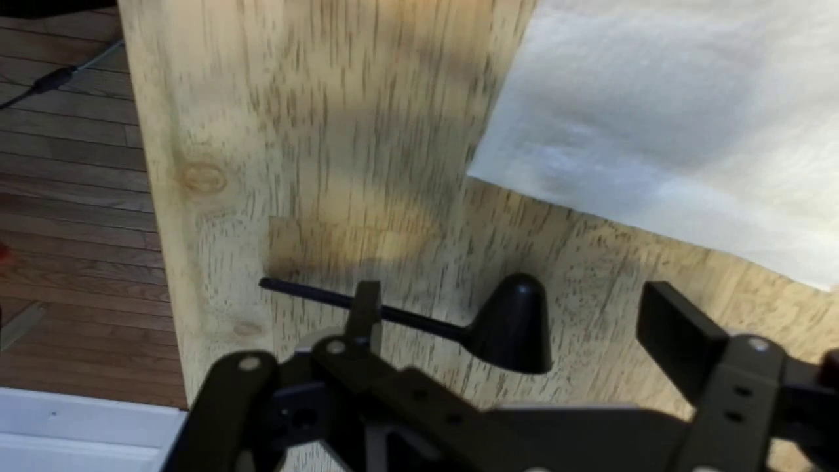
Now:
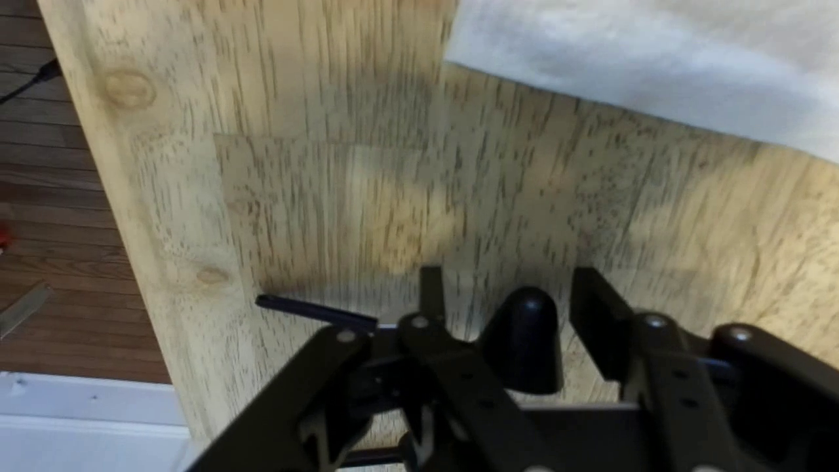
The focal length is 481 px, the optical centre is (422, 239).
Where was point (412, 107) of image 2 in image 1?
[437, 206]
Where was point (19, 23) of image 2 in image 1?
[17, 36]
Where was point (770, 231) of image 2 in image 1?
[718, 316]
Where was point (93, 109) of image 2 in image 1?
[169, 190]
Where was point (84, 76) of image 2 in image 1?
[167, 165]
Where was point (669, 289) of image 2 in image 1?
[635, 359]
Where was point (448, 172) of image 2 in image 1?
[461, 257]
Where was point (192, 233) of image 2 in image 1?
[236, 292]
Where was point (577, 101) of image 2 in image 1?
[569, 211]
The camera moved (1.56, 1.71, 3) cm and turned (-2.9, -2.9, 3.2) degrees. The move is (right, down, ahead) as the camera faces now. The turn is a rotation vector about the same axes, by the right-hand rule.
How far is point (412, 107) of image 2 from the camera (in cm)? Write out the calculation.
Same point in image 1: (437, 206)
Lens distortion: small
Corrected for the turn = (437, 206) rotated by (2.9, 2.9, -3.2) degrees = (459, 180)
Shift in y = 180 - 107 = 73 px
Pixels from centre = 180 - 239 = -59 px
Depth = (focal length * move down - pixels from centre * move ahead) / shift = (481 * 1.71 - (-59) * 3) / 73 = (822.51 - (-177)) / 73 = 999.51 / 73 = 13.7 cm
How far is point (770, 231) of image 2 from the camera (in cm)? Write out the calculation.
Same point in image 1: (718, 316)
Lens distortion: small
Corrected for the turn = (718, 316) rotated by (2.9, 2.9, -3.2) degrees = (754, 276)
Shift in y = 276 - 231 = 45 px
Pixels from centre = 276 - 239 = 37 px
Depth = (focal length * move down - pixels from centre * move ahead) / shift = (481 * 1.71 - 37 * 3) / 45 = (822.51 - 111) / 45 = 711.51 / 45 = 15.8 cm
